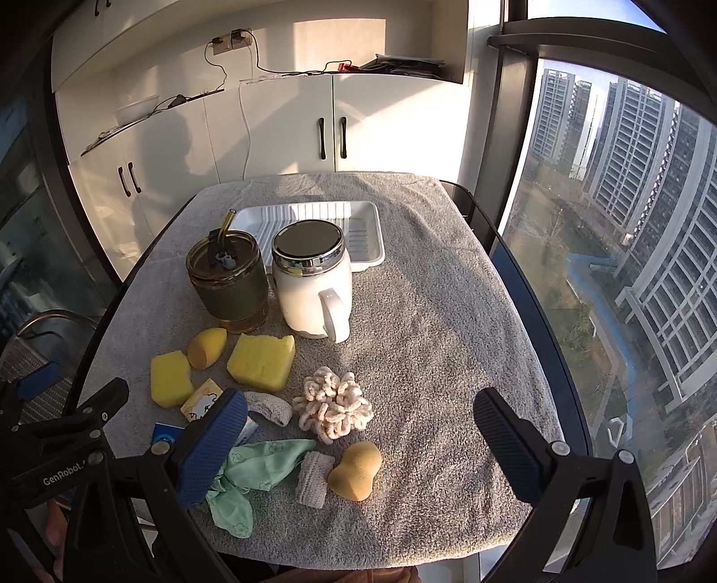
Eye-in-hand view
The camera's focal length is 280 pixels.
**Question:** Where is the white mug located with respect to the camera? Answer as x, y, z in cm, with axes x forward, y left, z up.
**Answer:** 25.1, 4.4, 4.6

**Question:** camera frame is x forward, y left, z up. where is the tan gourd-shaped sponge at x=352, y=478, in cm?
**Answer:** 19.5, 0.6, -13.6

